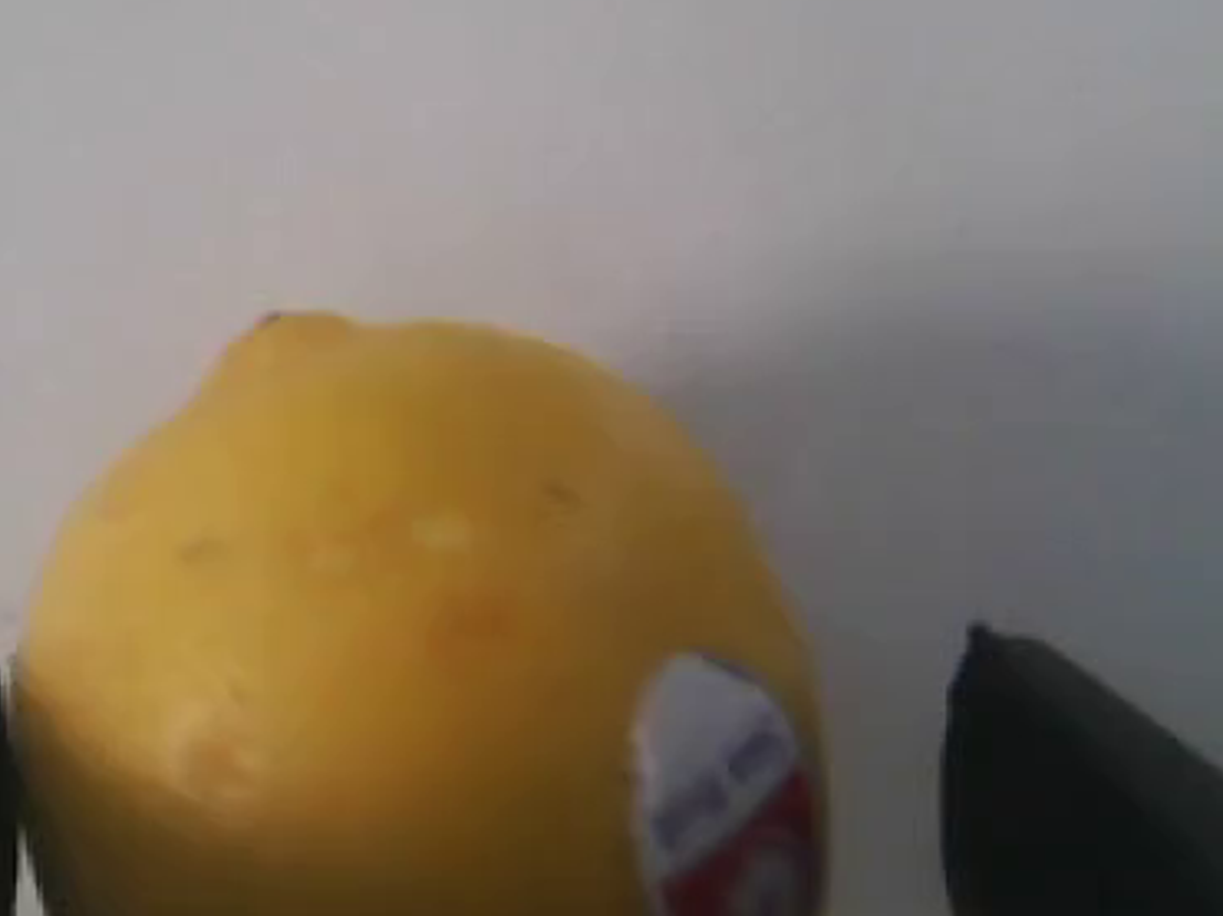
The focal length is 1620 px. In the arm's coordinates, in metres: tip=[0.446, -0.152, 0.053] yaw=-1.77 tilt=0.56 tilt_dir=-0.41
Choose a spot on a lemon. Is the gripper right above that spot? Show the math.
Lemon: pixel (400, 756)
Going straight down, the gripper lands at: (484, 754)
Offset right in the image ~ -0.010 m
Offset up in the image ~ 0.002 m
Image right, in the arm's axes = (cos(yaw), sin(yaw)) = (cos(-1.77), sin(-1.77)) = (-0.198, -0.980)
Image up, in the arm's axes = (-sin(yaw), cos(yaw)) = (0.980, -0.198)
Move = offset right * image right + offset up * image up = -0.010 * (-0.198, -0.980) + 0.002 * (0.980, -0.198) = (0.004, 0.009) m
New position = tip + move = (0.446, -0.152) + (0.004, 0.009) = (0.450, -0.143) m
Distance to move = sqrt(0.004**2 + 0.009**2) = 0.010 m
Lined up (within 0.02 m)? 0.010 < 0.02, so yes
